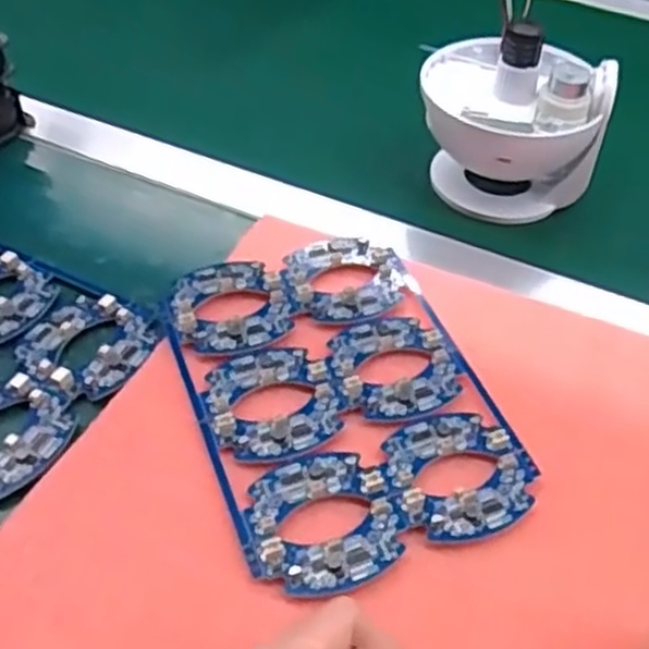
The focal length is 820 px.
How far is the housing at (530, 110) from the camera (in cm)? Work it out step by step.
Opposite edges: (518, 19), (518, 224)
Actual size: about 13.5 cm
Apparent size = 224 - 19 = 205 px
Depth = focal length * actual size / apparent size = 820 * 13.5 / 205 = 54.0 cm
